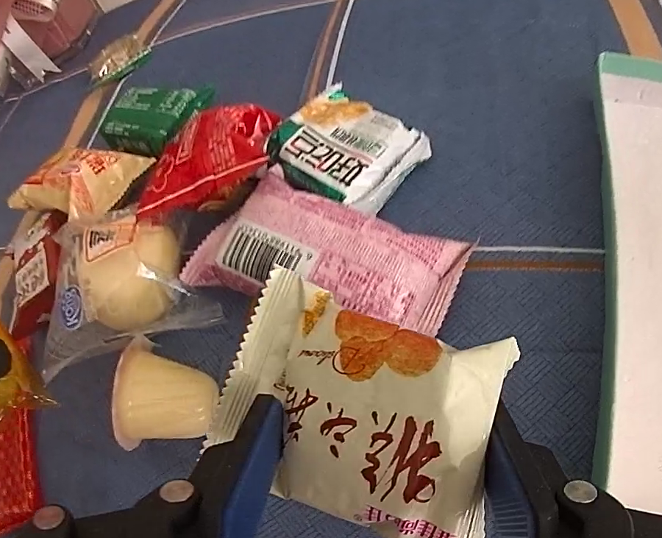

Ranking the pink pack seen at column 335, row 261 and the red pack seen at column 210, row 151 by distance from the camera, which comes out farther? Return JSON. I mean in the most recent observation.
{"answer": "red pack"}
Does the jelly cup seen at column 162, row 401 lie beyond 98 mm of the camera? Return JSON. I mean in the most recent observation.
{"answer": true}
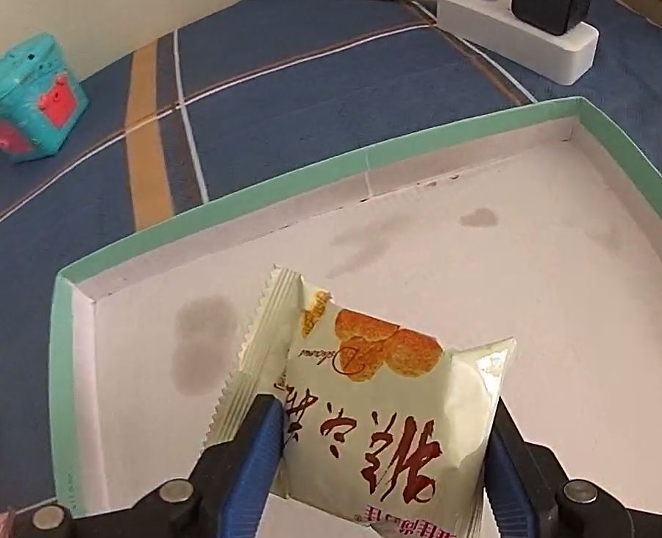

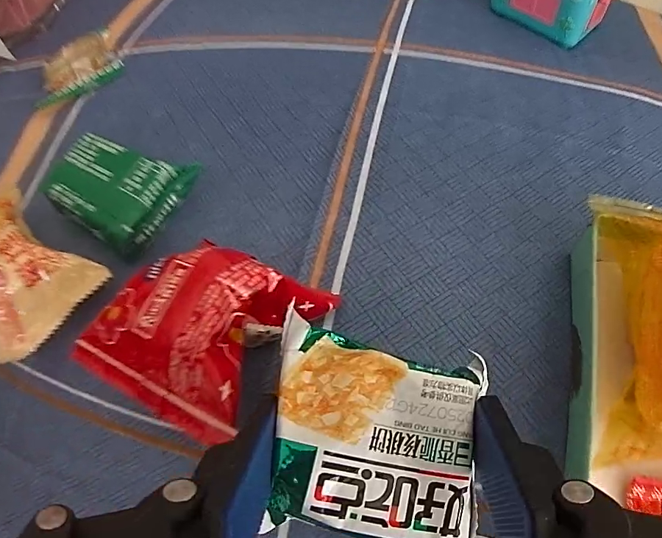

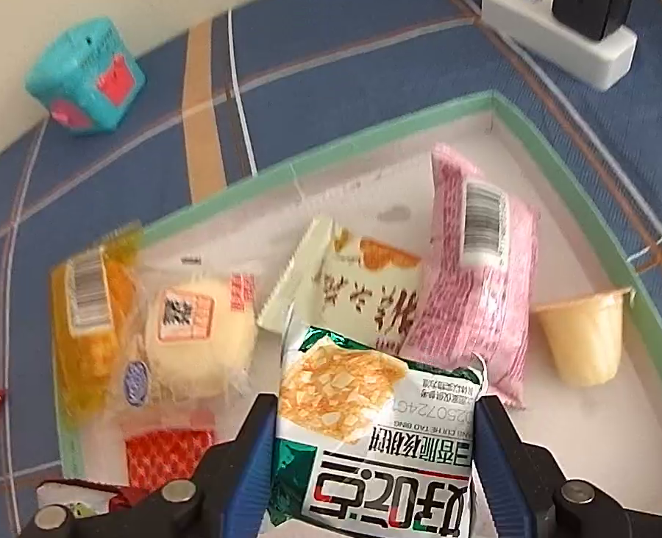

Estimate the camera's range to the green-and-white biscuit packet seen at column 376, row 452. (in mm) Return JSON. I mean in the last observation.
{"answer_mm": 108}
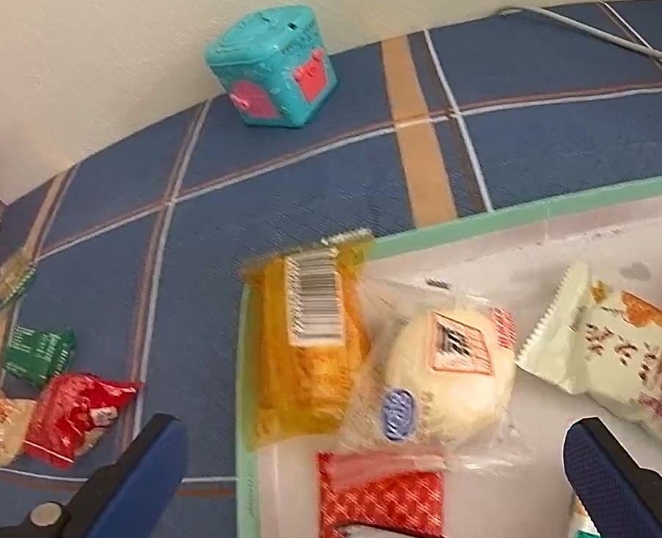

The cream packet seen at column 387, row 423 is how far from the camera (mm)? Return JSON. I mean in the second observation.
{"answer_mm": 100}
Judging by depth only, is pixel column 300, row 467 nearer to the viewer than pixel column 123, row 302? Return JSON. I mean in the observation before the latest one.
{"answer": true}
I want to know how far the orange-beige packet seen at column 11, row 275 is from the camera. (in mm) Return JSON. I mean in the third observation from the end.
{"answer_mm": 156}
